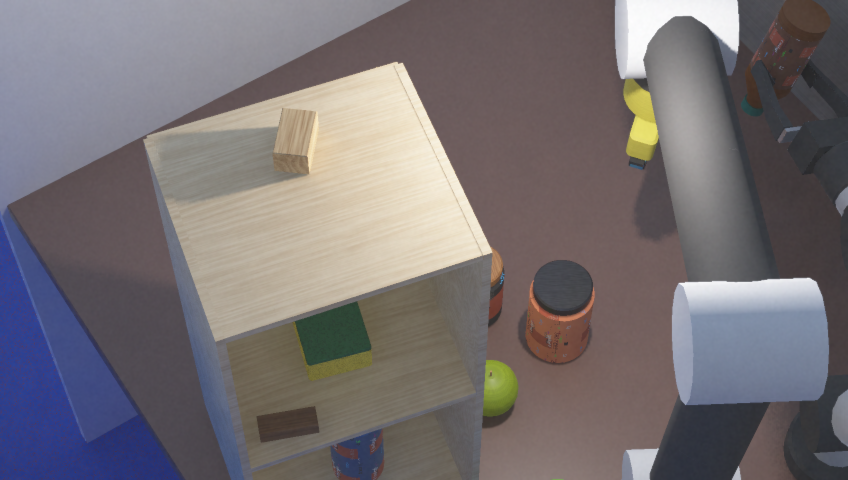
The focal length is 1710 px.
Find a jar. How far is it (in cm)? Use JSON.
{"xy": [559, 311], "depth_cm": 196.2}
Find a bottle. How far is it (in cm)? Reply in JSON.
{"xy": [786, 49], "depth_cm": 207.2}
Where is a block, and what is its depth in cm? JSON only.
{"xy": [295, 141], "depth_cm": 155.4}
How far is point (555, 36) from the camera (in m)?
2.339
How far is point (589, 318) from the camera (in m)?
2.007
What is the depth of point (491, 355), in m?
2.069
